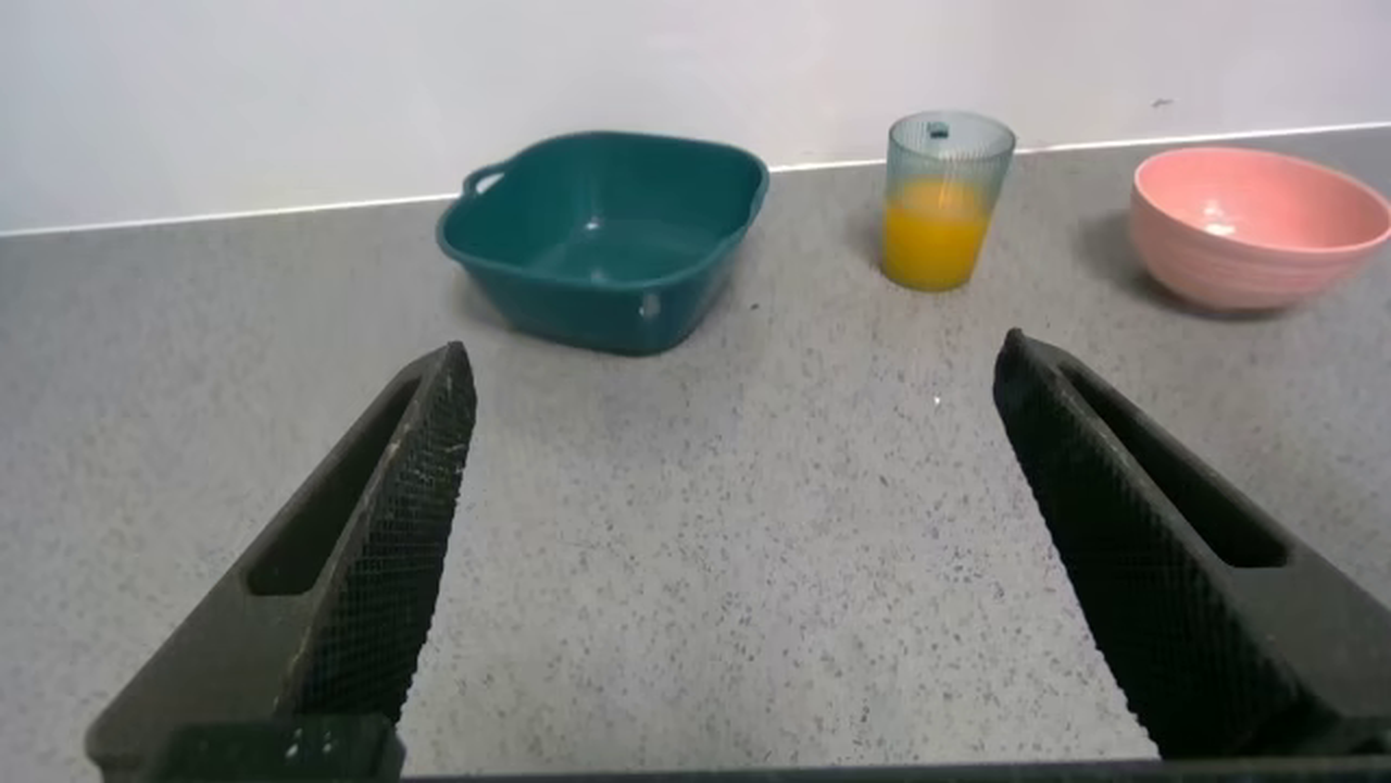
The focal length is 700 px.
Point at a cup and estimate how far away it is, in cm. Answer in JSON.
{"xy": [929, 133], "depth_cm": 51.2}
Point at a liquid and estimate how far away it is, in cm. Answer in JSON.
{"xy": [940, 209], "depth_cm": 48.0}
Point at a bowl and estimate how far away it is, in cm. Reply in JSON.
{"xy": [592, 229], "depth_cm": 60.1}
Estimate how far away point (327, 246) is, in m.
0.63
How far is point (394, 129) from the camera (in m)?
0.65
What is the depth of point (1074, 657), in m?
0.32
